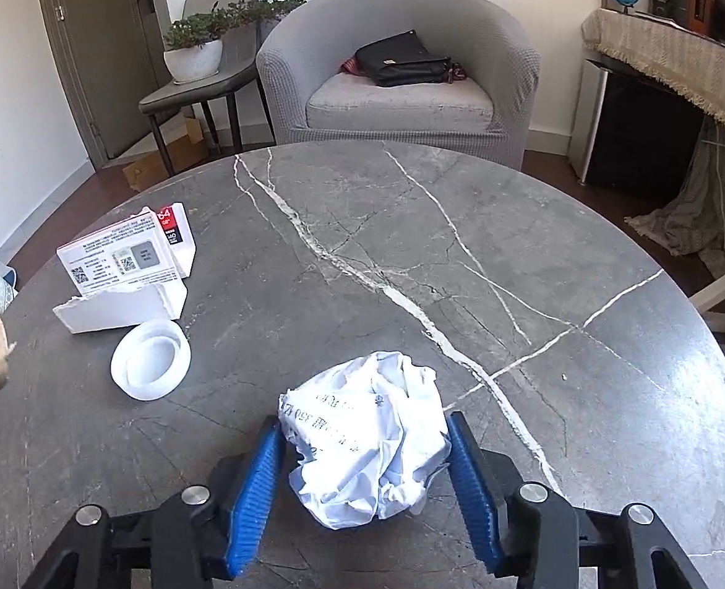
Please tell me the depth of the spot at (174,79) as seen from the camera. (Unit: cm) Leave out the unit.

116.6

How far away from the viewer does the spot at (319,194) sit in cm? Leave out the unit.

24.8

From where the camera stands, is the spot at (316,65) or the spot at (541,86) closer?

spot at (316,65)

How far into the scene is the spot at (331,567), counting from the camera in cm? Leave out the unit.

9.7

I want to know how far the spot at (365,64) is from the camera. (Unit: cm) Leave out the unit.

103.0

